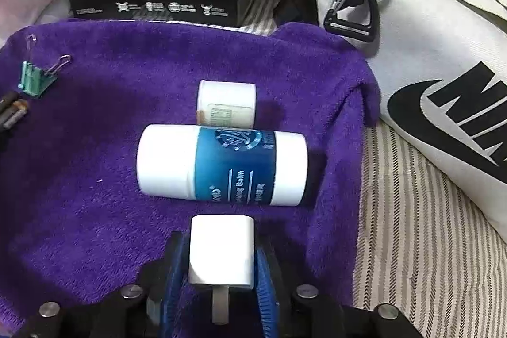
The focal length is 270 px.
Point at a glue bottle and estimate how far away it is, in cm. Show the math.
Position in the image: (182, 162)
Edge pixels: (137, 159), (307, 170)
Span in pixels = √((307 - 137)² + (170 - 159)²) = 170 px
Actual span ≈ 7.5 cm
Depth = focal length × actual span / span in pixels = 270 × 7.5 / 170 = 11.9 cm
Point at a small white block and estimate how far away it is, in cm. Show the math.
Position in the image: (221, 251)
Edge pixels: (190, 250), (253, 252)
Span in pixels = √((253 - 190)² + (252 - 250)²) = 63 px
Actual span ≈ 2.5 cm
Depth = focal length × actual span / span in pixels = 270 × 2.5 / 63 = 10.7 cm
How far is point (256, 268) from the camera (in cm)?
10.0
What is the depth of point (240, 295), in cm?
11.5
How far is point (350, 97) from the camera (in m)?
0.137
